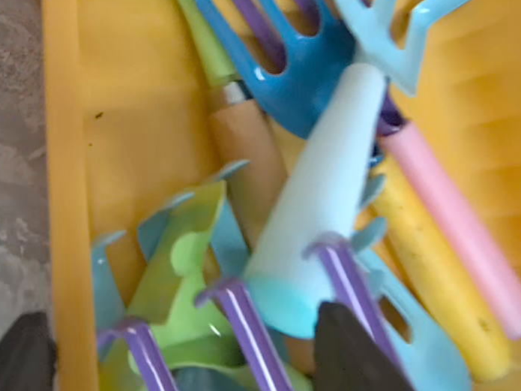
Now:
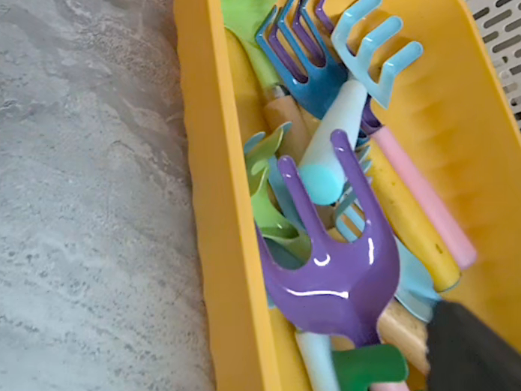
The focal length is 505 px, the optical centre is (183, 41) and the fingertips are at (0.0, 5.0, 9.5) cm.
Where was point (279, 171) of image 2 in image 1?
[213, 286]
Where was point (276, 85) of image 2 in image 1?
[229, 81]
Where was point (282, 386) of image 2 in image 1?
out of view
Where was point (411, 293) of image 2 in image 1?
out of view
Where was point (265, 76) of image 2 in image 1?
[213, 63]
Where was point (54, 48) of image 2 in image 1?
out of view
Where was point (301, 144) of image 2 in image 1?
[268, 193]
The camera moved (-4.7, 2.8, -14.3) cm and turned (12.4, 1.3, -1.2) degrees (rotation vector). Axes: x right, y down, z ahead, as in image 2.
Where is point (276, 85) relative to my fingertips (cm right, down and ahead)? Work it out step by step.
Match in image 1: (229, 81)
Lens distortion: small
Without the rotation = (229, 81) rotated by (-12.4, -1.3, 1.2) degrees = (217, 195)
Disparity in y = 195 - 85 = 110 px
Pixels from centre = 195 - 41 = 154 px
Depth = (focal length · move down - pixels from centre · move ahead) / disparity = (505 · 2.8 - 154 · (-14.3)) / 110 = (1414 - (-2202.2)) / 110 = 3616.2 / 110 = 32.9 cm
Right of the camera ≈ 6.0 cm
Down from the camera ≈ 2.7 cm
Offset = (right, down, depth) - fingertips = (6.0, 2.7, 32.9) - (0.0, 5.0, 9.5) = (6.0, -2.3, 23.4) cm
Would closing now pinch that exact spot? no
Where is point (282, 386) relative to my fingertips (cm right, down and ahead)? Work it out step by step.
Match in image 1: out of view, so can't triangulate
Depth ≈ 26.1 cm
Right of the camera ≈ 5.2 cm
Down from the camera ≈ 16.7 cm
Offset = (right, down, depth) - fingertips = (5.2, 16.7, 26.1) - (0.0, 5.0, 9.5) = (5.2, 11.7, 16.6) cm
Would closing now pinch that exact spot? no
